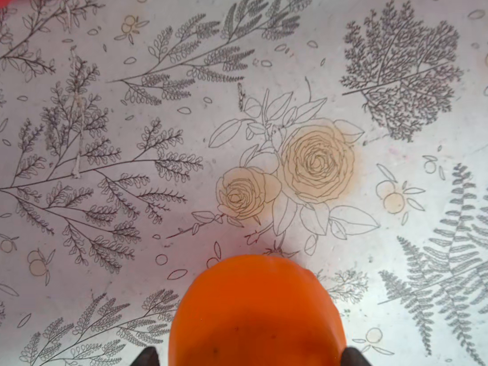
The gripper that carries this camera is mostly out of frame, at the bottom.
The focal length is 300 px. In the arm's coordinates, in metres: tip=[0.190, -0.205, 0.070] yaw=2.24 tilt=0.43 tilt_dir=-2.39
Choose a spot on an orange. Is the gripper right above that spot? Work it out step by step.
Orange: pixel (252, 352)
Where the gripper would land: (249, 364)
Error right in the picture ~ 0.001 m
Error up in the picture ~ 0.003 m
Picture right, in the arm's axes = (cos(yaw), sin(yaw)) = (cos(2.24), sin(2.24)) = (-0.620, 0.784)
Picture up, in the arm's axes = (-sin(yaw), cos(yaw)) = (-0.784, -0.620)
Move = error right * picture right + error up * picture up = 0.001 * (-0.620, 0.784) + 0.003 * (-0.784, -0.620) = (-0.003, -0.001) m
Target = tip + move = (0.190, -0.205) + (-0.003, -0.001) = (0.187, -0.206) m
Distance to move = sqrt((-0.003)**2 + (-0.001)**2) = 0.003 m
Lined up (within 0.02 m)? 0.003 < 0.02, so yes
